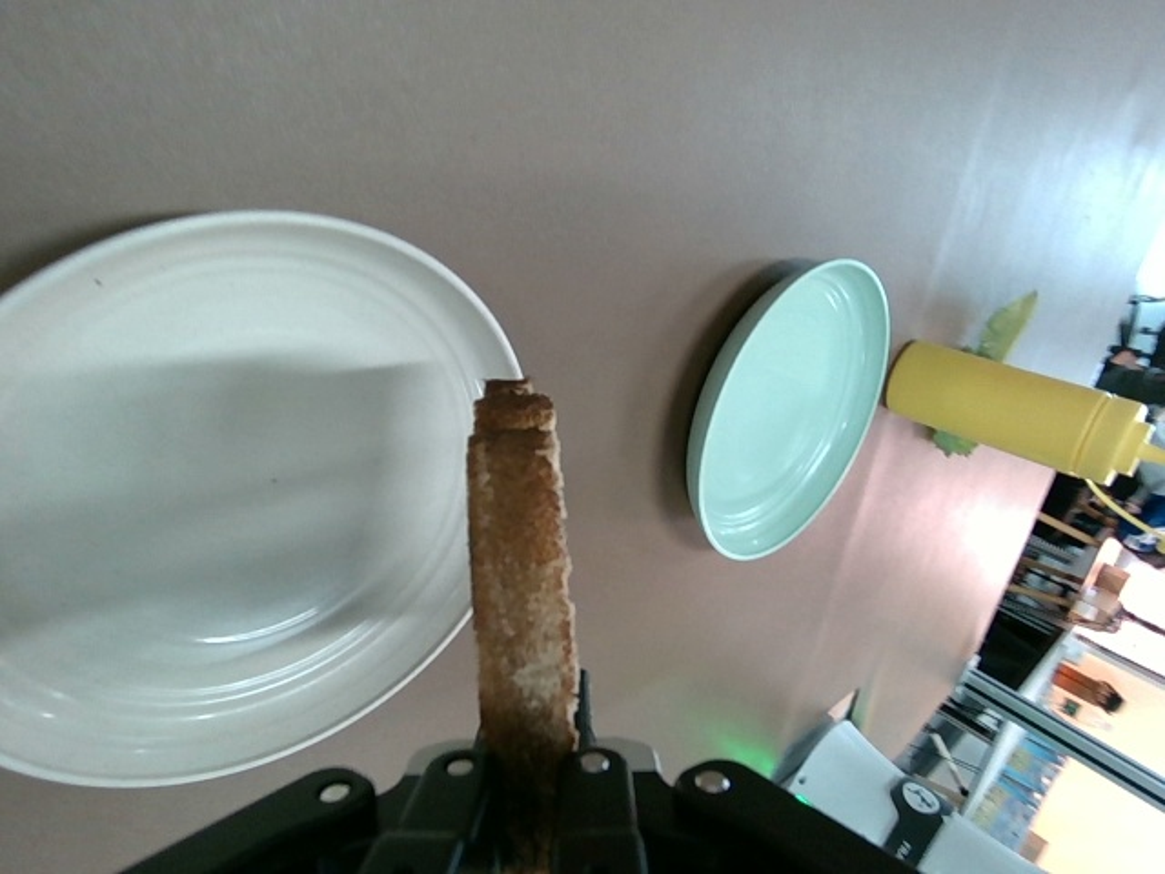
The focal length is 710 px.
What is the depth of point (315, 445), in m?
0.236
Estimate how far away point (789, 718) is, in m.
0.729
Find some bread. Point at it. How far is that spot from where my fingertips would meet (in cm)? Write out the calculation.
Where the fingertips would meet: pixel (544, 711), depth ~ 16.4 cm
Bread: pixel (519, 559), depth ~ 13.6 cm
Forward = object depth - fingertip depth = 13.6 - 16.4 = -2.8 cm
Right of the fingertips ~ -0.3 cm
Down from the fingertips ~ -4.0 cm
Straight-line distance = sqrt(forward**2 + right**2 + down**2) = sqrt((-2.8)**2 + (-0.3)**2 + (-4.0)**2) = 4.9 cm
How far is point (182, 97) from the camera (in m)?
0.192
